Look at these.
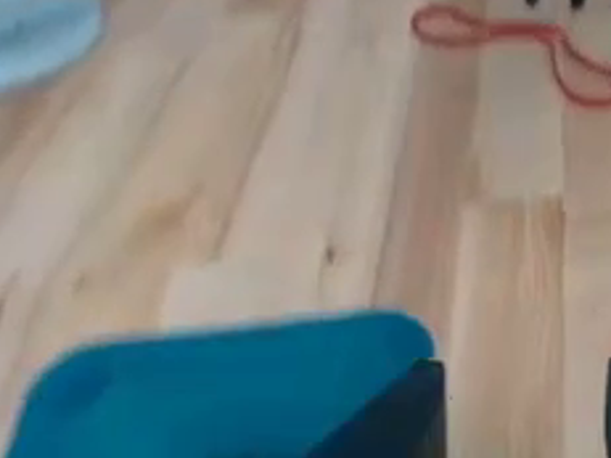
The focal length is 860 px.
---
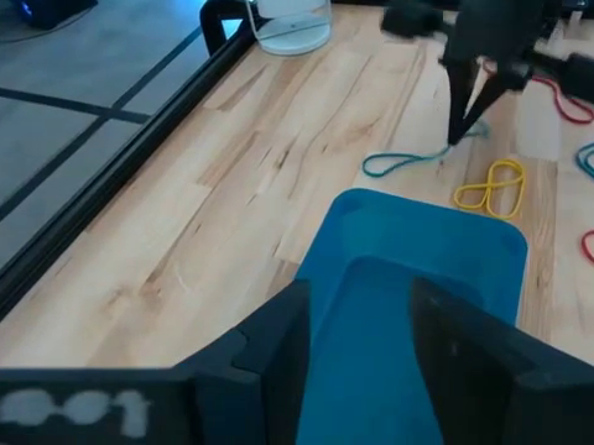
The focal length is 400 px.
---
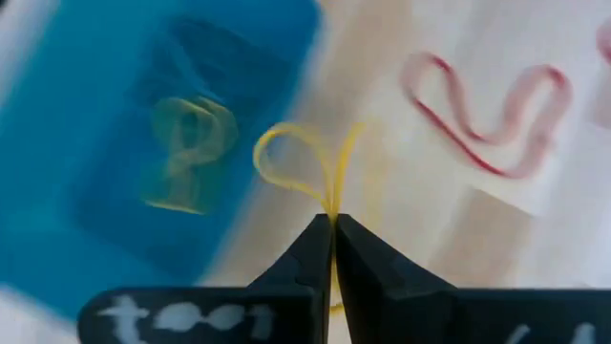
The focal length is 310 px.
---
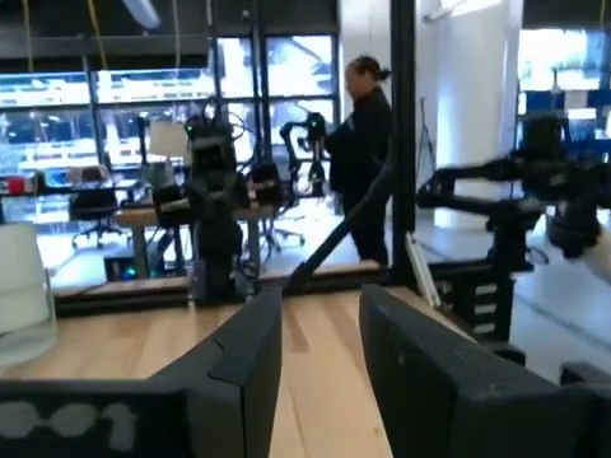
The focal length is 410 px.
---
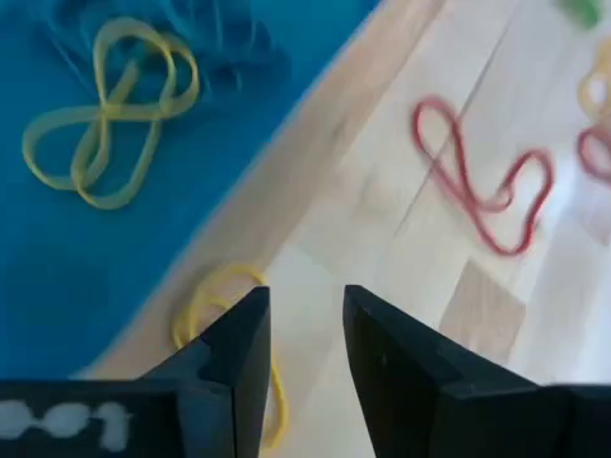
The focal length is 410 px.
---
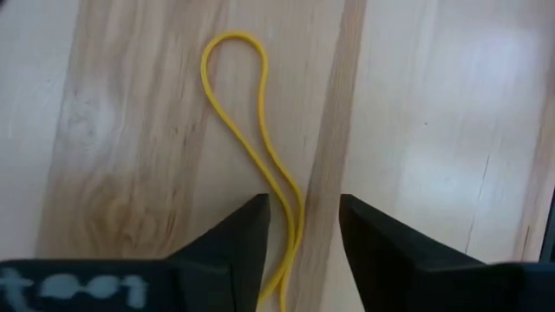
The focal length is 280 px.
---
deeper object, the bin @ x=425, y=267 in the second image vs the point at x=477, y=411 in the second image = The bin @ x=425, y=267 in the second image.
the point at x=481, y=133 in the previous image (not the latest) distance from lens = 253 mm.
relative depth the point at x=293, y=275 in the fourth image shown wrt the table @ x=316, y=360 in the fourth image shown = 253 mm.
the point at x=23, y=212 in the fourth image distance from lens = 4119 mm.
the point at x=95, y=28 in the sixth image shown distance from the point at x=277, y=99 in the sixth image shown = 64 mm.
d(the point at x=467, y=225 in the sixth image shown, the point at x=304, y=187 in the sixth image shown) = 89 mm.
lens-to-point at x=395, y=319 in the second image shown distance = 283 mm.
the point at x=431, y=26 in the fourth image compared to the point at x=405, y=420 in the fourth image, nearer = The point at x=405, y=420 in the fourth image.
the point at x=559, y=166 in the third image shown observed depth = 203 mm.
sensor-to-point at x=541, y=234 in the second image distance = 310 mm.
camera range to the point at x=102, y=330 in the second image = 318 mm.
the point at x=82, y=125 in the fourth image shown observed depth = 4096 mm.
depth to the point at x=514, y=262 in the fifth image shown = 240 mm.
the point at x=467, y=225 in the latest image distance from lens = 138 mm.
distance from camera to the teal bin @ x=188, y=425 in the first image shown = 303 mm.
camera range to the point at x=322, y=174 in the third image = 204 mm.
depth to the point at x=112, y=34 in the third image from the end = 3982 mm.
